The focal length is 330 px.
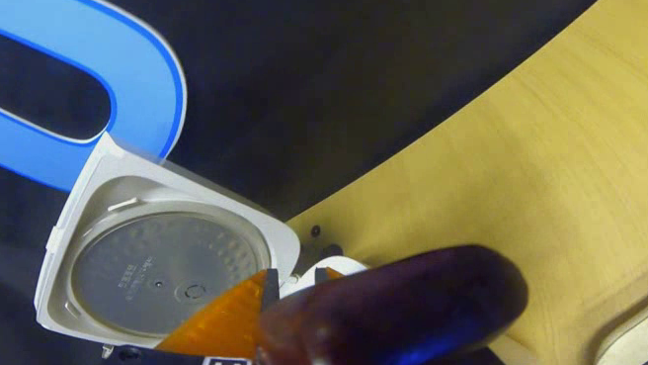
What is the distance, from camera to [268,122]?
1.068 ft

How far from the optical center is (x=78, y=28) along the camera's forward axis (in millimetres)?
161

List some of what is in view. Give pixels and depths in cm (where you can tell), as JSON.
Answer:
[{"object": "open lid", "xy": [166, 267], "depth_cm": 23.6}, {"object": "wooden tabletop", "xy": [590, 149]}, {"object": "dark spoon", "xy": [392, 332]}]

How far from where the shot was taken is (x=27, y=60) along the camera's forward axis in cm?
16.0

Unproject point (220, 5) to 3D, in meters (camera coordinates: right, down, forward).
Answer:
(-0.076, -0.150, 0.195)

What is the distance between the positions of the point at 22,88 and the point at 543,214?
572 mm

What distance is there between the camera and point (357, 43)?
269 mm

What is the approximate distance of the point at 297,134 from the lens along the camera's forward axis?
1.178 feet

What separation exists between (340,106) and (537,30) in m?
0.311

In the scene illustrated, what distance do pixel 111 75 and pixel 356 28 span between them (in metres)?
0.223

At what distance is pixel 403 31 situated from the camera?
0.270m

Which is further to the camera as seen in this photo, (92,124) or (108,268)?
(92,124)

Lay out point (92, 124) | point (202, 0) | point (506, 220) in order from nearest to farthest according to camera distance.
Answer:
point (202, 0) < point (92, 124) < point (506, 220)

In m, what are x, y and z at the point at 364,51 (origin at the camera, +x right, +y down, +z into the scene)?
(0.043, -0.141, 0.281)

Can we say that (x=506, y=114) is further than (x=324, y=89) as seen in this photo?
Yes

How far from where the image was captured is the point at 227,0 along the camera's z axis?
0.634 feet

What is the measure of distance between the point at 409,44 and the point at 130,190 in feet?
0.963

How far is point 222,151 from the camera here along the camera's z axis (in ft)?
1.115
